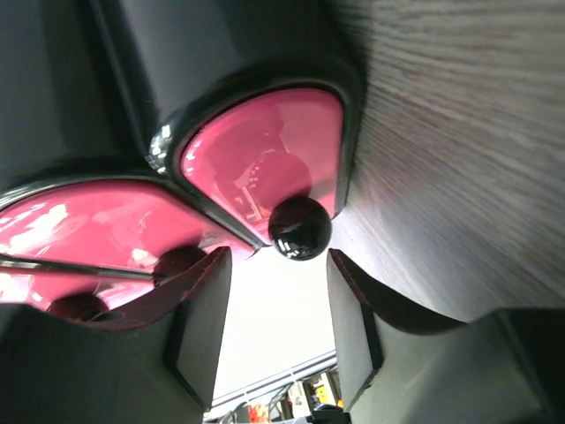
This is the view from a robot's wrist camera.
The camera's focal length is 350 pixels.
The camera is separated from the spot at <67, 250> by 4.6 in.
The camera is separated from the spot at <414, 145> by 3.2 in.
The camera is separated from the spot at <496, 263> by 2.7 in.
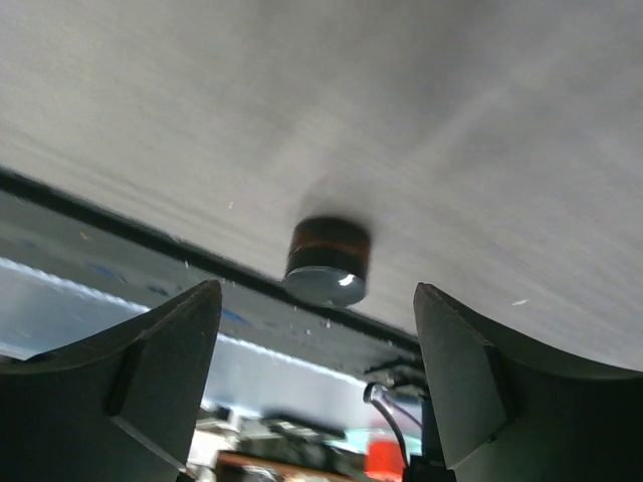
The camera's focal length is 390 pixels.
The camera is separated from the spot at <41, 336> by 20.1 in.
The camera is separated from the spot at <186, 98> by 6.2 in.
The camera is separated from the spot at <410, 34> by 4.9 in.
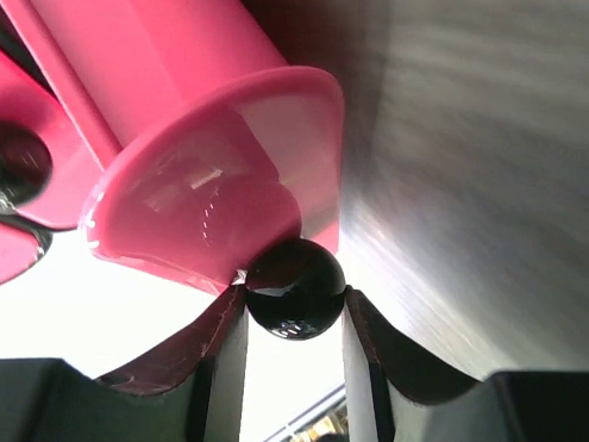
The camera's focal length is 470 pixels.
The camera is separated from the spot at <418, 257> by 5.1 in.
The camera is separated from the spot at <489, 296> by 3.6 in.
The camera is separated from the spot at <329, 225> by 5.9 in.
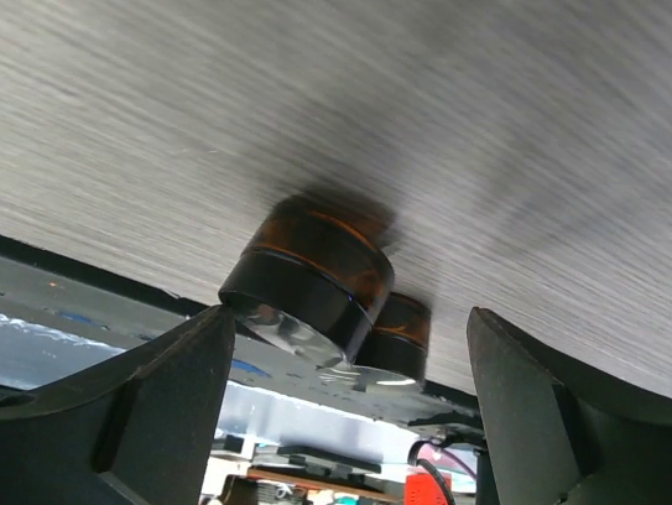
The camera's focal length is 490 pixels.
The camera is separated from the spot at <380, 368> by 7.1 in.
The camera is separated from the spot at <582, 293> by 6.6 in.
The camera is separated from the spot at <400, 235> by 6.1 in.
